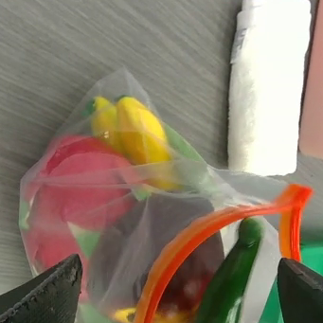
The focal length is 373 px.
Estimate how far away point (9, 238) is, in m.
0.289
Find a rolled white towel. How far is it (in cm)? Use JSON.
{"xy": [270, 82], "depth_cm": 38.0}
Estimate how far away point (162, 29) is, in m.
0.334
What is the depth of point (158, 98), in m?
0.352
